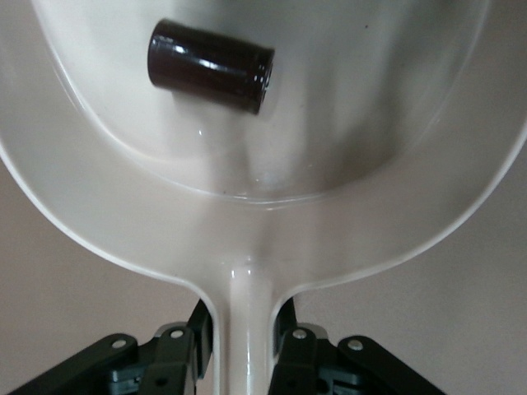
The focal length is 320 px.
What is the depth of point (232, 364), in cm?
13.9
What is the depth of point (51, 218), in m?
0.13
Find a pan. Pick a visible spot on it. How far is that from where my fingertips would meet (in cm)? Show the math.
Where the fingertips would meet: pixel (246, 321), depth ≈ 16.4 cm
Pan: pixel (329, 223), depth ≈ 17.1 cm
Ahead = object depth - fingertip depth = 17.1 - 16.4 = 0.7 cm
Right of the fingertips ≈ 4.4 cm
Down from the fingertips ≈ -5.0 cm
Distance = √(ahead² + right² + down²) = √(0.7² + 4.4² + (-5.0)²) = 6.7 cm
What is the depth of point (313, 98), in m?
0.17
